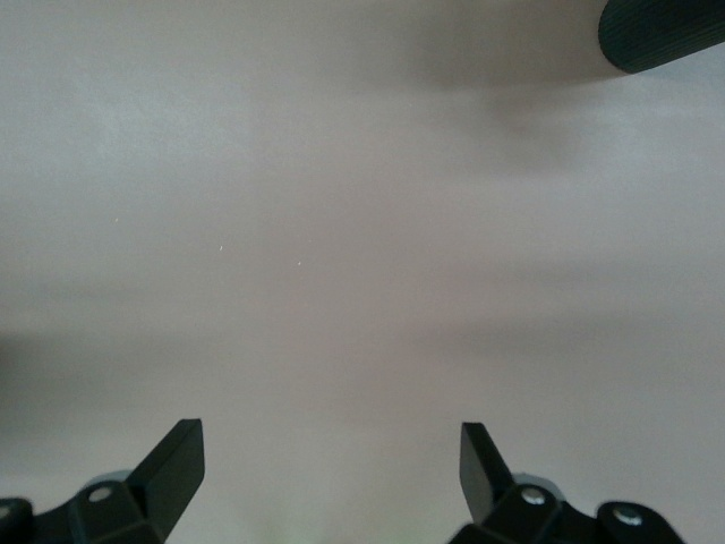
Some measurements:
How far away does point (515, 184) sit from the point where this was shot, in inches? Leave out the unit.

21.0

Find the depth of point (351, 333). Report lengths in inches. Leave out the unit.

22.5

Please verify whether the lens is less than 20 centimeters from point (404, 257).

No.

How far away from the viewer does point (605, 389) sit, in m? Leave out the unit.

0.595

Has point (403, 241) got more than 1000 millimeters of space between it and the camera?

No.

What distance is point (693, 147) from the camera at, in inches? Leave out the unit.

20.8

